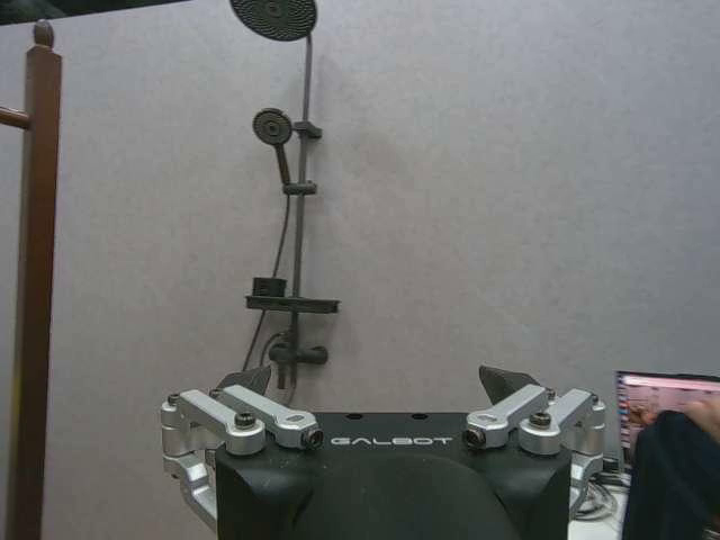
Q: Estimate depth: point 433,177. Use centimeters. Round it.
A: 134
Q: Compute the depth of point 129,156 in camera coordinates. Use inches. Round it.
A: 64
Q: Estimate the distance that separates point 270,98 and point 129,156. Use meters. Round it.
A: 0.59
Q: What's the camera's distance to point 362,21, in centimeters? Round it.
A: 141
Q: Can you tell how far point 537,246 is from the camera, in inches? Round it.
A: 50
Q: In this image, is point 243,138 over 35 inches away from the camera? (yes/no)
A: Yes
